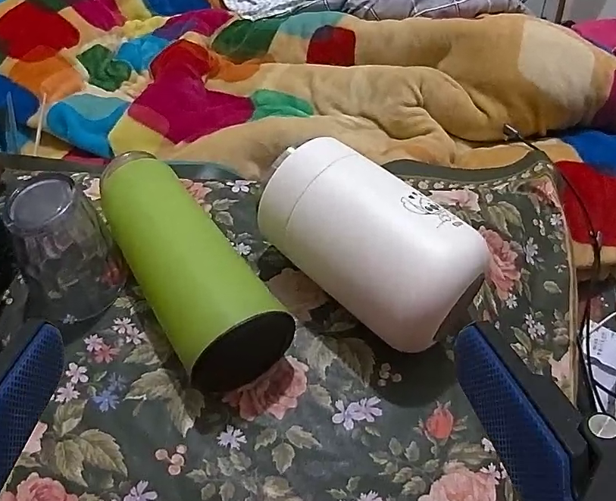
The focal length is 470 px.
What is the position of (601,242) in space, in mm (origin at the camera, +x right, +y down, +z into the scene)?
(363, 1, 496)

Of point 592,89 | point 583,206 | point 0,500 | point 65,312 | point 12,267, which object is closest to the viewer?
point 0,500

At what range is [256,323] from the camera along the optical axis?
0.23m

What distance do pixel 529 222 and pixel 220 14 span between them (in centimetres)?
66.9

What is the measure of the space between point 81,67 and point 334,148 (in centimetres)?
59.1

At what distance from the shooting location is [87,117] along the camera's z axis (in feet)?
1.91

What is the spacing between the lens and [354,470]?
0.24 metres

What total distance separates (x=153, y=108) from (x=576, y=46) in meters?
0.61

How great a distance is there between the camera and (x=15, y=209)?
24.5 cm

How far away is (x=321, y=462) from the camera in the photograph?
24.1 cm

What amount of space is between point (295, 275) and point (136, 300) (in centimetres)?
11.1

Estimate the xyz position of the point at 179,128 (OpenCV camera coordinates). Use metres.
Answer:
(-0.162, -0.153, 0.562)

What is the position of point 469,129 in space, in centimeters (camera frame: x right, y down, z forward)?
(21.8, -15.5, 58.5)

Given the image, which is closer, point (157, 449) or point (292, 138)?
point (157, 449)

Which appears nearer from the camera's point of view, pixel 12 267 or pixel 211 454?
pixel 211 454

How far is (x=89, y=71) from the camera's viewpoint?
2.262ft

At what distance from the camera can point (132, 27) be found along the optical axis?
805mm

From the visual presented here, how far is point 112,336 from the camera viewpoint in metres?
0.28

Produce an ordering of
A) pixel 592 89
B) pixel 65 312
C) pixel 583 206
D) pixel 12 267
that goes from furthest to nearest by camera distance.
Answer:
pixel 592 89 → pixel 583 206 → pixel 12 267 → pixel 65 312

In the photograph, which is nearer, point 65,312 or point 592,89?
point 65,312

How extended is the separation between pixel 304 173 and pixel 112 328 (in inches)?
6.32

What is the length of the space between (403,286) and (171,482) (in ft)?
0.53

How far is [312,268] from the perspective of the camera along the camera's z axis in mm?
279
